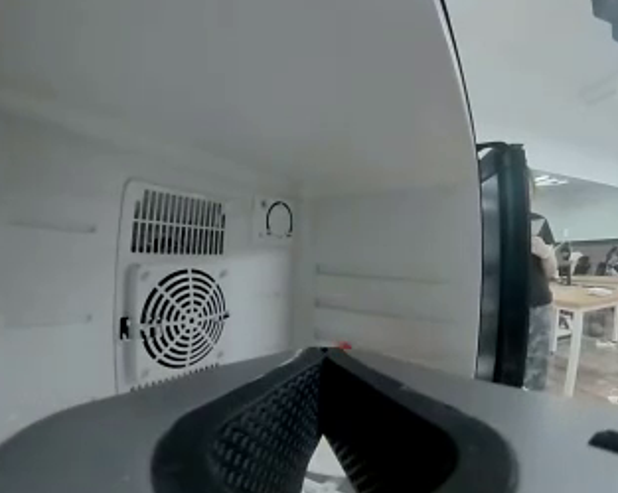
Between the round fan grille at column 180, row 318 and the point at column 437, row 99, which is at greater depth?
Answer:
round fan grille at column 180, row 318
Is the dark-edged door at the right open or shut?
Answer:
The door is open, with the room visible beyond it.
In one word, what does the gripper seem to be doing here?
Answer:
Reaching
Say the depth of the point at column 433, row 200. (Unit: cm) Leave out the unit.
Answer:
29.4
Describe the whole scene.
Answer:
A gripper with dark, textured fingers is in front of a white, fridge-like compartment with vents and a round fan grille on its wall. A small red object is partly visible just beyond the fingertips. To the right, past a dark door edge, there is a room with a person standing near a light wooden table.
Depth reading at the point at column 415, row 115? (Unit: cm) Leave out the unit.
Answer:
15.8
